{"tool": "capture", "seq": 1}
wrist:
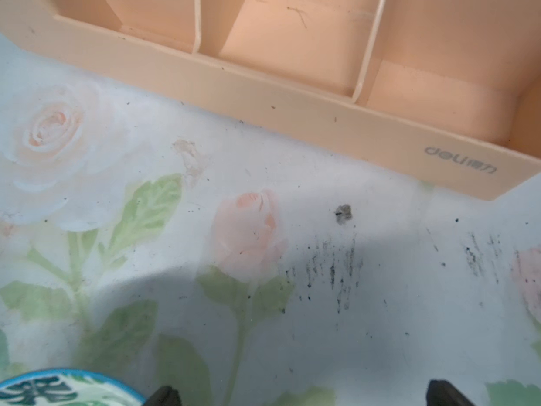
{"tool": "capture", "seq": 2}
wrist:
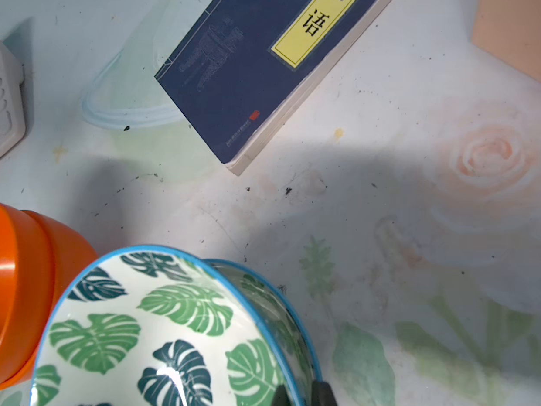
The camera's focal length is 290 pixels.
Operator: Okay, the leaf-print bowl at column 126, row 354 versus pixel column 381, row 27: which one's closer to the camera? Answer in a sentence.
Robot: Depth-wise, of the leaf-print bowl at column 126, row 354 and pixel column 381, row 27, the nearer is the leaf-print bowl at column 126, row 354.
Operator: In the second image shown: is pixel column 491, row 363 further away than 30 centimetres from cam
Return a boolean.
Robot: false
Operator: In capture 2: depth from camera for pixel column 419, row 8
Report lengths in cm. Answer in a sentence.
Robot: The depth at pixel column 419, row 8 is 19.2 centimetres.
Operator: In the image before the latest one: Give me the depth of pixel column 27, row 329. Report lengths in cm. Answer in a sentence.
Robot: Looking through the camera, pixel column 27, row 329 is about 17.3 centimetres away.
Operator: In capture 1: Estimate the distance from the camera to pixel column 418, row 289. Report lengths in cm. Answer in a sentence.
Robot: The distance between the camera and pixel column 418, row 289 comes out to 14.6 centimetres.
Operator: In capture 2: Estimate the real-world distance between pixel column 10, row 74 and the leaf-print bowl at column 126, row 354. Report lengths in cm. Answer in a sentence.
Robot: The segment joining pixel column 10, row 74 and the leaf-print bowl at column 126, row 354 has a length of 39.8 centimetres.
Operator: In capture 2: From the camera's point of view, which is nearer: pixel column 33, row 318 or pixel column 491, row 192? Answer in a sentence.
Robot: Checking pixel column 33, row 318 against pixel column 491, row 192, the one with less depth is pixel column 491, row 192.
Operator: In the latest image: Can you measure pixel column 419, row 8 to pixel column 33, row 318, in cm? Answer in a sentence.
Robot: From pixel column 419, row 8 to pixel column 33, row 318 it is 29.4 centimetres.
